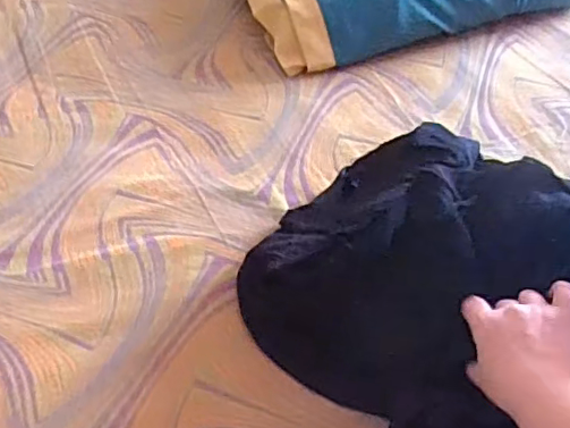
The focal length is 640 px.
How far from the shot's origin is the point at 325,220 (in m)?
0.72

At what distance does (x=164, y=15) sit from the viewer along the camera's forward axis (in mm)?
1116

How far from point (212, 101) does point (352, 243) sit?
0.43 meters

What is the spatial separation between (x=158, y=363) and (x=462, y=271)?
30.6 cm

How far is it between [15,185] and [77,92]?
8.59 inches

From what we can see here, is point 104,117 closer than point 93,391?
No

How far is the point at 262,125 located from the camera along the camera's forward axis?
90.6 centimetres

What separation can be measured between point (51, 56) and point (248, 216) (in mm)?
466

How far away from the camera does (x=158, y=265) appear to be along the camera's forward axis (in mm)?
714

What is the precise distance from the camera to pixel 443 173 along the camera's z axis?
62.9cm

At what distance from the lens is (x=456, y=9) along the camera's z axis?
1038 millimetres

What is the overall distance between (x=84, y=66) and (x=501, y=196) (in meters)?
0.68

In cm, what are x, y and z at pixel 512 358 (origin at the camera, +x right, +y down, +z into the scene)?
(17.2, 11.0, 47.5)

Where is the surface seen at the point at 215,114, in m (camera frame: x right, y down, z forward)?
(-0.099, -0.137, 0.925)

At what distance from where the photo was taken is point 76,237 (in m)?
0.73

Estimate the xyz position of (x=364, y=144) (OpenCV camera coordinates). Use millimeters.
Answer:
(107, -90, 884)

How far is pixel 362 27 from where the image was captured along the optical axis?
3.223 ft

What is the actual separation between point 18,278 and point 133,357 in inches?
6.64

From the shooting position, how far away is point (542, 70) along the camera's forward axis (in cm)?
102.1
